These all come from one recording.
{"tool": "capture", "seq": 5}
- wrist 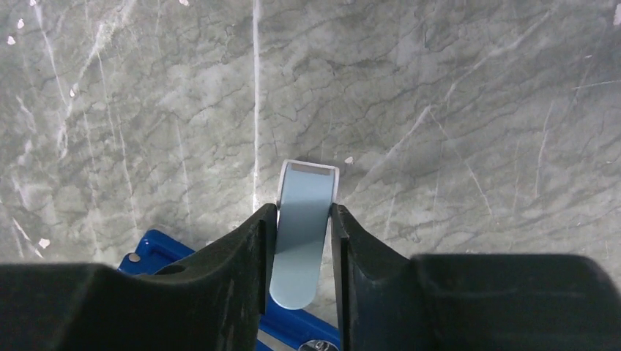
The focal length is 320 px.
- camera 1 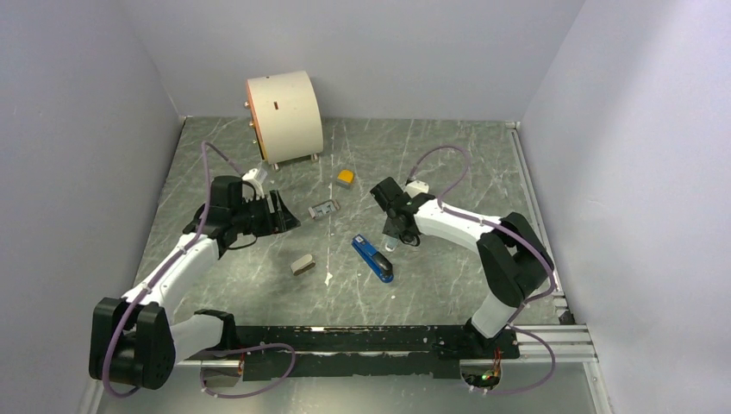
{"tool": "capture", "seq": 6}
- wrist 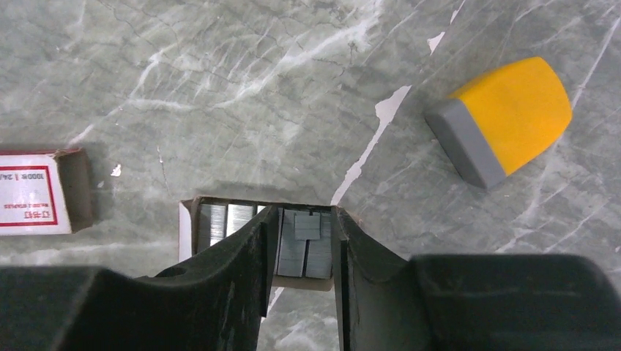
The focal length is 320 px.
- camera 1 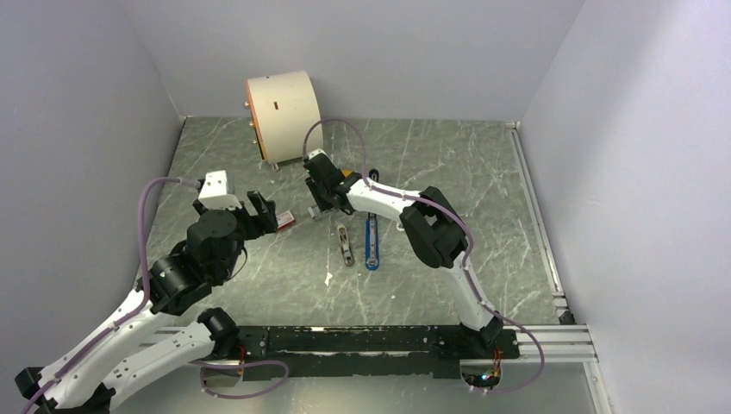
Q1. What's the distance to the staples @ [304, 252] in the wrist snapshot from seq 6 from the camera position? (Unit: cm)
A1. 15.6 cm.

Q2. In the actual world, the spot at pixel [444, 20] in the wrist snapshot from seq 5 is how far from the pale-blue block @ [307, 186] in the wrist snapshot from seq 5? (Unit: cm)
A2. 9.4 cm.

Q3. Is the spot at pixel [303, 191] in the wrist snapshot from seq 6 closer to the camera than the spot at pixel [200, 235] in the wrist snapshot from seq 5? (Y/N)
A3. Y.

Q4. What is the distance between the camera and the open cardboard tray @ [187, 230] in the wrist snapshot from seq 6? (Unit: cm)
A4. 14.3 cm.

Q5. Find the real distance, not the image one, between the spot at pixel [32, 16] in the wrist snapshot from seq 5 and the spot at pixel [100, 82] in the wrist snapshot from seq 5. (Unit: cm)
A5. 4.1 cm.

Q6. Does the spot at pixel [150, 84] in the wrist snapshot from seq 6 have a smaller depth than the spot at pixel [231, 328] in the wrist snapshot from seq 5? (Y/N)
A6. N.

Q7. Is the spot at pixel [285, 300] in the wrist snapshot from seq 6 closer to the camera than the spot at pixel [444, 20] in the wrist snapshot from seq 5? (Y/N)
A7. N.

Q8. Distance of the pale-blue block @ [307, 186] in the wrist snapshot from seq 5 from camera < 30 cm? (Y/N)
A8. Y.

